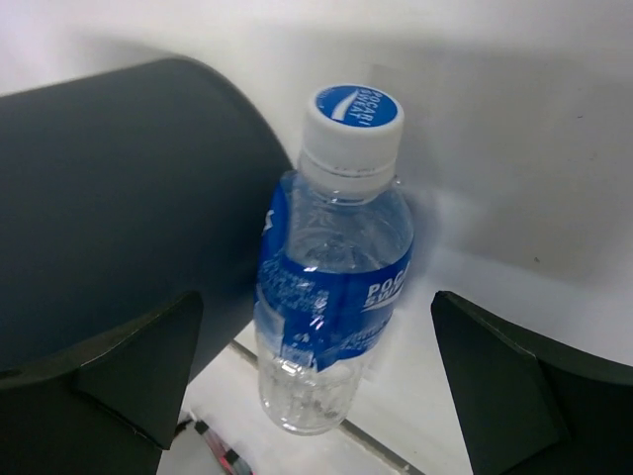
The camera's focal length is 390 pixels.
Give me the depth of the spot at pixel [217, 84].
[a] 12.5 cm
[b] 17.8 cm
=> [b] 17.8 cm
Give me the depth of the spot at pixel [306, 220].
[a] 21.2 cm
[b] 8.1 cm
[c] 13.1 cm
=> [c] 13.1 cm
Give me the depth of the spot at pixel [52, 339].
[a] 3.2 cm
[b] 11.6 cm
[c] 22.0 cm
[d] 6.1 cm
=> [b] 11.6 cm
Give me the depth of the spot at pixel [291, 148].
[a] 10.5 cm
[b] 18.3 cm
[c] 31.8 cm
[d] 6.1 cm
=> [b] 18.3 cm
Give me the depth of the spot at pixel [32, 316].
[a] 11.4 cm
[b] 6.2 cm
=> [a] 11.4 cm
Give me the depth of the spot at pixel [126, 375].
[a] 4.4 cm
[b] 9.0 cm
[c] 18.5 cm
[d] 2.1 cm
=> [b] 9.0 cm
